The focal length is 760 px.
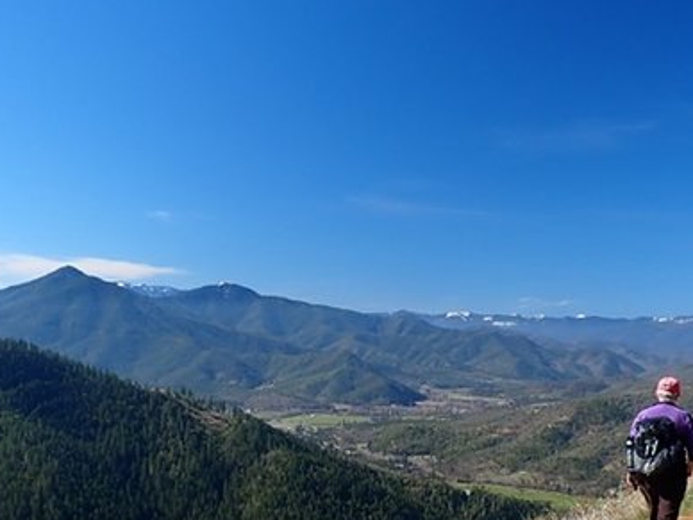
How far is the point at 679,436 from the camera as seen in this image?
10.8m

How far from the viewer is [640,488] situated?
11.1 meters

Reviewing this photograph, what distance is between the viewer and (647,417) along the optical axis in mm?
11145

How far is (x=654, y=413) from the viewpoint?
11184 mm

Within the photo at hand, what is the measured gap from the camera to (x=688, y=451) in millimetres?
10758

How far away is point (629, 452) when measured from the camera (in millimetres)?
11173

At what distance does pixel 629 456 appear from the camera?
1118cm
